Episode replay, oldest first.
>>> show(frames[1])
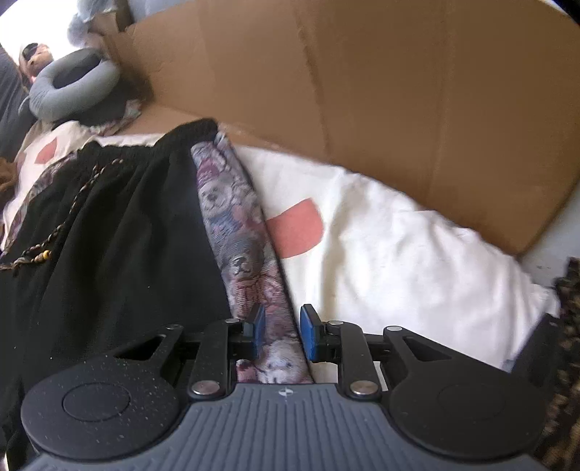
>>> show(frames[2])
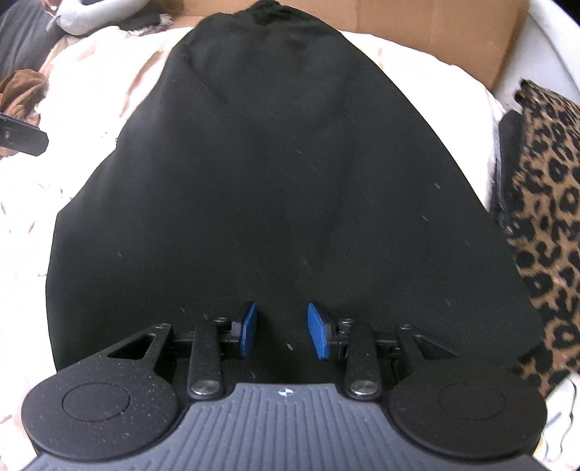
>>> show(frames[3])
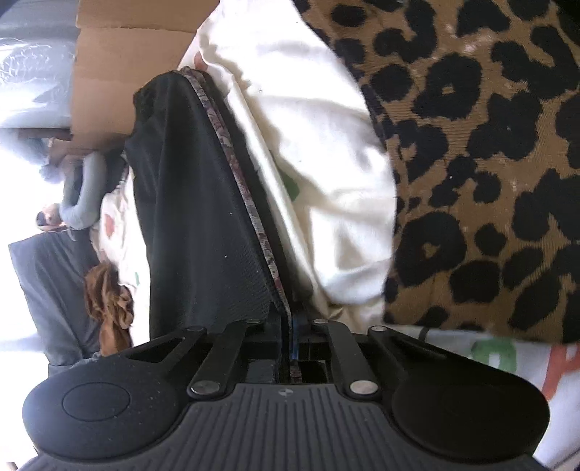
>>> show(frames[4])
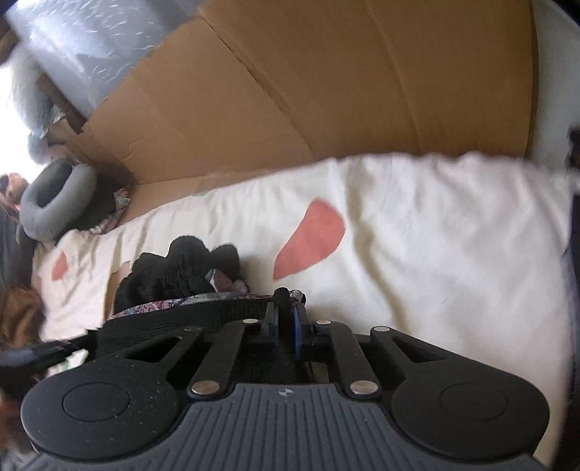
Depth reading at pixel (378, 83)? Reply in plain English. The camera is 17.2 cm from pixel (378, 83).
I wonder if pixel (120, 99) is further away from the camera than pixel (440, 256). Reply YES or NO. YES.
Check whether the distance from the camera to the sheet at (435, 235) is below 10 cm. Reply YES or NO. NO.
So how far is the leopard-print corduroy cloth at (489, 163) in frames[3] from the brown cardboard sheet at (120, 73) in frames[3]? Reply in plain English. Straight line: 58.3 cm.
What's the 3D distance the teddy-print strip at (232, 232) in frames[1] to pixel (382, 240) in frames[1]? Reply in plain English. About 11.1 cm apart.
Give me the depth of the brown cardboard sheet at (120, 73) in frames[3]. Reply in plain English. It's roughly 36.6 cm from the lens.
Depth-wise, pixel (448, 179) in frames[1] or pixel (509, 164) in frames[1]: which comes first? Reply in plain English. Pixel (509, 164) in frames[1] is closer to the camera.
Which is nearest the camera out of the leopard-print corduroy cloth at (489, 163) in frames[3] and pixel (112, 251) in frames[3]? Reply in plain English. The leopard-print corduroy cloth at (489, 163) in frames[3] is closer to the camera.
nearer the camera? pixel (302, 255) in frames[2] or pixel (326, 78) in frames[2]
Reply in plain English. Pixel (302, 255) in frames[2], I think.
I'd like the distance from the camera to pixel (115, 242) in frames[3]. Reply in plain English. About 65.2 cm from the camera.
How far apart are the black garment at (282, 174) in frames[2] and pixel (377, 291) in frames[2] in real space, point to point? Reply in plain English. roughly 10.4 cm
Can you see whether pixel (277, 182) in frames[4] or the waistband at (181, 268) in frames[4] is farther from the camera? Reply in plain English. Pixel (277, 182) in frames[4] is farther.
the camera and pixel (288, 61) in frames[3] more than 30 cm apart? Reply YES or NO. NO.
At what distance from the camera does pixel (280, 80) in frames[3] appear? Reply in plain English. Somewhere near 16.5 cm.
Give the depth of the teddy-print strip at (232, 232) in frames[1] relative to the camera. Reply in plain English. 19.3 cm.
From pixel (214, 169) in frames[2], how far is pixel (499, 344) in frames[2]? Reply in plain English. My estimate is 23.6 cm.
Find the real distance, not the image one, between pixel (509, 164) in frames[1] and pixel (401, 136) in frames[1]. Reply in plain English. About 9.0 cm, straight-line.
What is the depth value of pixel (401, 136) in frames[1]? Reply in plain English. The depth is 18.9 cm.
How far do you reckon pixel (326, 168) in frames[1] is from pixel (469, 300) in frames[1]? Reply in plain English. Around 17.4 cm.
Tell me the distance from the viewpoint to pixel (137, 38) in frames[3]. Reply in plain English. It's 27.8 cm away.
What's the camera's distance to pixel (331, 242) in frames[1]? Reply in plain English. I'd say 20.3 cm.
